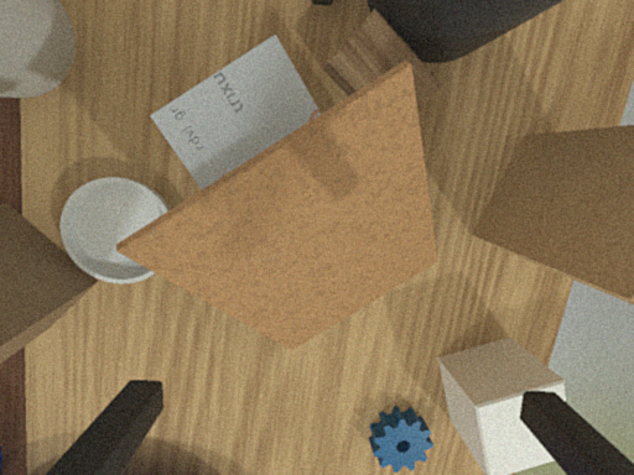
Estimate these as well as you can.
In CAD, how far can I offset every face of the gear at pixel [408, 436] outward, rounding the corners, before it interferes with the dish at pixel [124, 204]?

169 millimeters.

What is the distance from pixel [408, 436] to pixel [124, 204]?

223 millimeters.

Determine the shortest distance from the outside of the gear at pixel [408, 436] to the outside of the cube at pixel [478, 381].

18 millimeters.

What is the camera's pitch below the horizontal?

77°.

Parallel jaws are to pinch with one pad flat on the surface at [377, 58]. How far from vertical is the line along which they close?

0°.

